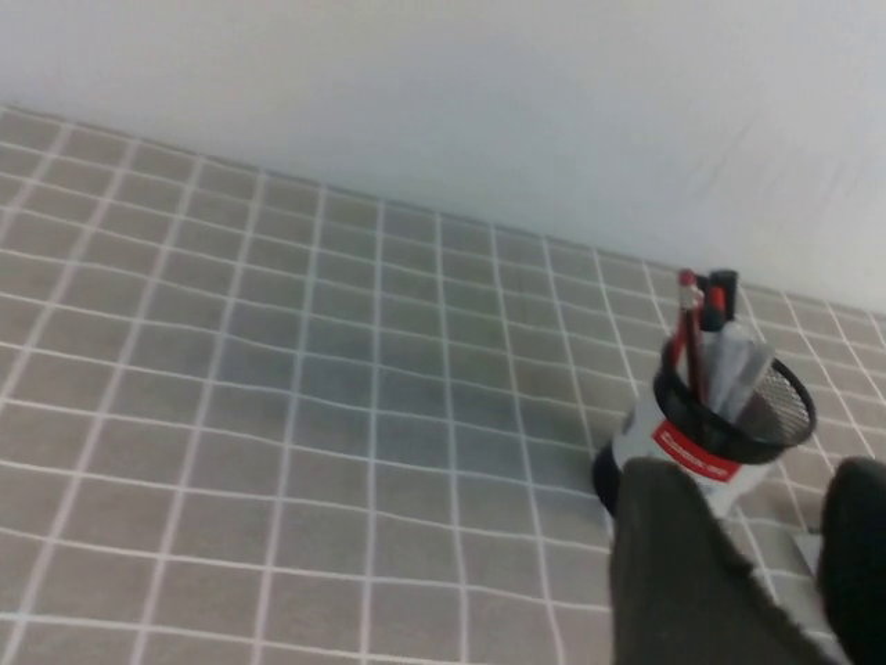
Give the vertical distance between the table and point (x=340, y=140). It's 3.5 cm up.
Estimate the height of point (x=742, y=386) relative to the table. It's 10.8 cm up.
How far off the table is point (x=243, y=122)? Its height is 3.0 cm.
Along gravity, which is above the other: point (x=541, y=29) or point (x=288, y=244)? It's point (x=541, y=29).
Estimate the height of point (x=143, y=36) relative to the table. Its height is 7.8 cm.
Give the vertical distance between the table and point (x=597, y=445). Its height is 0.0 cm.
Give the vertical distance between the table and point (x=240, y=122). Its height is 2.9 cm.
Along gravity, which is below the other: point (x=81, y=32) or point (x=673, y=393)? Point (x=81, y=32) is lower.
